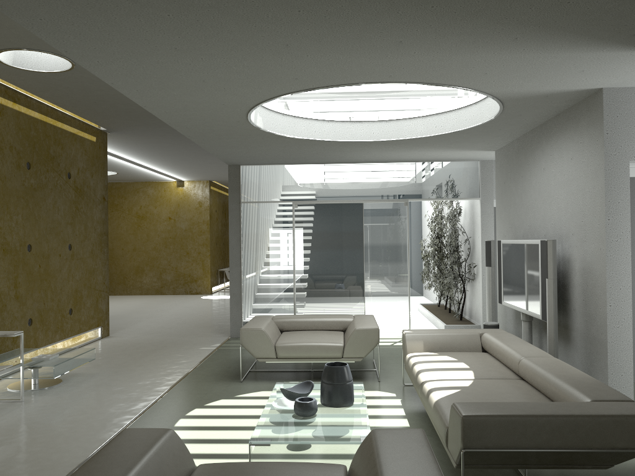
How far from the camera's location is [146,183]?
15.9 meters

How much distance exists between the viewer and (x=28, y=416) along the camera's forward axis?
15.6ft

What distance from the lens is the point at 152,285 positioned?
15897 millimetres

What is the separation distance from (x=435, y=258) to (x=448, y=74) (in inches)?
266

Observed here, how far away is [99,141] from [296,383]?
5.68 meters

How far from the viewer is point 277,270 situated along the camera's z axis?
8.57m

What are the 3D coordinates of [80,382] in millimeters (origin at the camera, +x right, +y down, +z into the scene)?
(-2540, 1555, 5904)

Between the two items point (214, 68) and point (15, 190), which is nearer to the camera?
point (214, 68)

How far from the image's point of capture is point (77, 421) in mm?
4601

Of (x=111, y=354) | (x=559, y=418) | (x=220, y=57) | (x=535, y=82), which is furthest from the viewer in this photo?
(x=111, y=354)

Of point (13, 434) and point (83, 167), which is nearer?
point (13, 434)

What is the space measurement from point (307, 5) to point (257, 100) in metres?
1.94

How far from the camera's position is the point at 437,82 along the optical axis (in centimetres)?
425

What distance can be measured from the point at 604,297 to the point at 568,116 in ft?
5.75

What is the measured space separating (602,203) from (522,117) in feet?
4.61

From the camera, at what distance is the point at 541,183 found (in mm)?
5884

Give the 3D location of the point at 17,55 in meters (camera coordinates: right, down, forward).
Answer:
(-3.05, -1.86, 5.59)

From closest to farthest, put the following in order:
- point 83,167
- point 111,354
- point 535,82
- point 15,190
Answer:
point 535,82
point 15,190
point 111,354
point 83,167

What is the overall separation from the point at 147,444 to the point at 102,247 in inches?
268

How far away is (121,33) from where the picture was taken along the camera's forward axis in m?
3.18

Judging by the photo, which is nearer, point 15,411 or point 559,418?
point 559,418

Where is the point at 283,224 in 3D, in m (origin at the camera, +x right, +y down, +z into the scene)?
(-0.54, -0.21, 8.57)

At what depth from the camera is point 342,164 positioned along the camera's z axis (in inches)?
336
